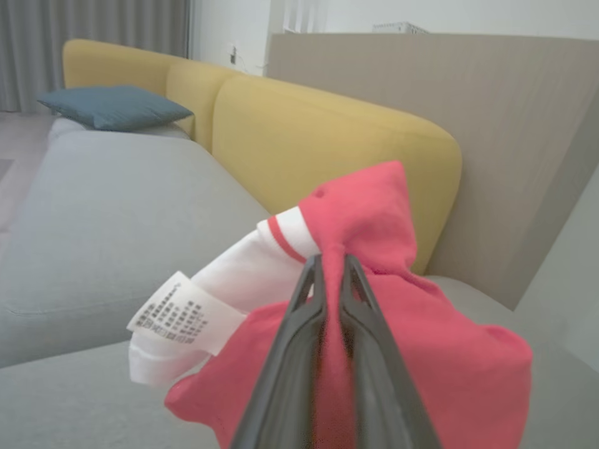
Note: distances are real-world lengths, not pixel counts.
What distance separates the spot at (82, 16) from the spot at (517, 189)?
142 inches
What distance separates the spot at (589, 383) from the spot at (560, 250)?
18 inches
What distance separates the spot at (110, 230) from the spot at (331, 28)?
60 inches
